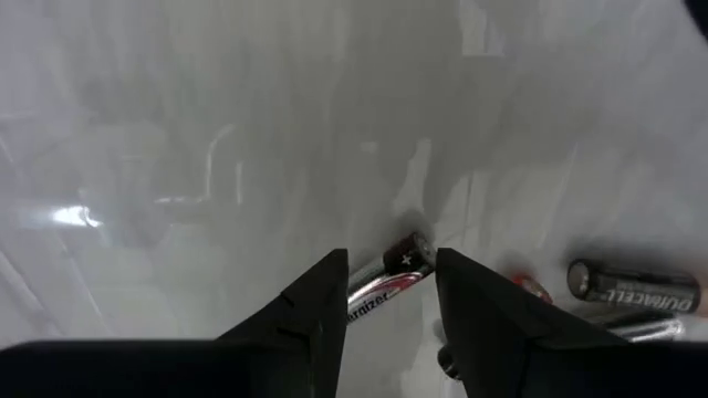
From the viewpoint of this photo, the spot at pixel (332,18) is 9.0 cm away.
When the spot at pixel (592,80) and the silver-and-black battery near (386,281) are compared by camera distance, the farther is the silver-and-black battery near (386,281).
The distance from the camera to the spot at pixel (48,203) is 12.7 cm.
The spot at pixel (487,60) is at a depth of 9.3 cm.
The distance from the spot at pixel (592,80) to the silver-and-black battery near (386,281) is 8.1 cm.
